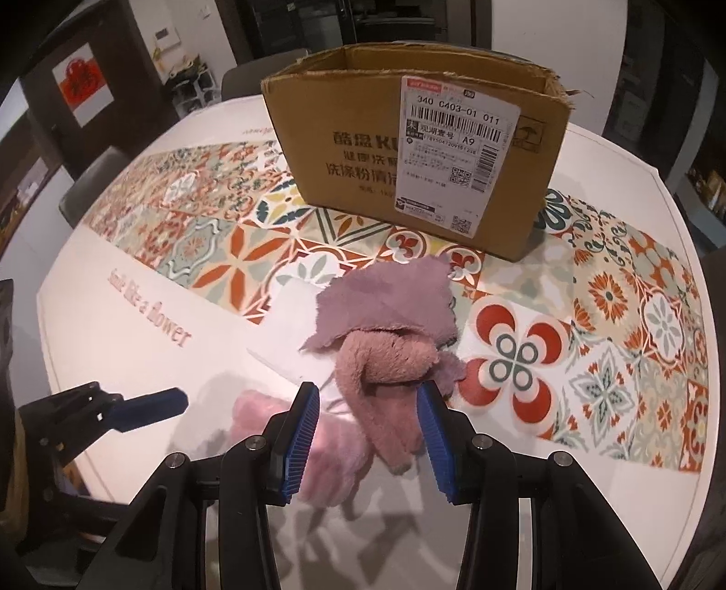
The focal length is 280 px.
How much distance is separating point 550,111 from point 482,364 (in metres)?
0.175

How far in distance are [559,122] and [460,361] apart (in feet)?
0.557

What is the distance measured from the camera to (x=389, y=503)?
147 mm

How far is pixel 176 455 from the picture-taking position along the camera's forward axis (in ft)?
0.202

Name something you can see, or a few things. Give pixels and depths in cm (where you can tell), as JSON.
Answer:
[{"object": "round table", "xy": [605, 485]}, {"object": "white folded cloth", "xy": [294, 310], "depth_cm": 23.0}, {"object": "mauve cloth", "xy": [386, 301], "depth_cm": 21.3}, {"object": "dusty-pink plush towel", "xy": [391, 379], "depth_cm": 15.4}, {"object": "open cardboard box", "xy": [417, 148], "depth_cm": 17.9}]

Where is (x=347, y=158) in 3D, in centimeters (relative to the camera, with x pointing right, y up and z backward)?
(-1.3, 11.4, -21.5)

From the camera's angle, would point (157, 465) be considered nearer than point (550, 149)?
No

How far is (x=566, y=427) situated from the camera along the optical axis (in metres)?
0.149

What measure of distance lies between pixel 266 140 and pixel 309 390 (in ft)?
1.542

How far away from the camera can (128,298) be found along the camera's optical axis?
0.932 ft

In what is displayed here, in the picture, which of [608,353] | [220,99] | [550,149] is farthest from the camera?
[220,99]

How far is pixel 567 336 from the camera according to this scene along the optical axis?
184 millimetres

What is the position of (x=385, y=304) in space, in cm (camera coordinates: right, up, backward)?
(1.6, -0.7, -20.8)

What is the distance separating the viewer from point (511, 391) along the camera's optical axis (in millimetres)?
173

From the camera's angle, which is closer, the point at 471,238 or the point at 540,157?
the point at 540,157

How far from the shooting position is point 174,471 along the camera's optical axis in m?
0.055

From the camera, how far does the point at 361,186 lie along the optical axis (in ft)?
0.781

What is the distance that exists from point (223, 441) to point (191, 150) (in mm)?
625
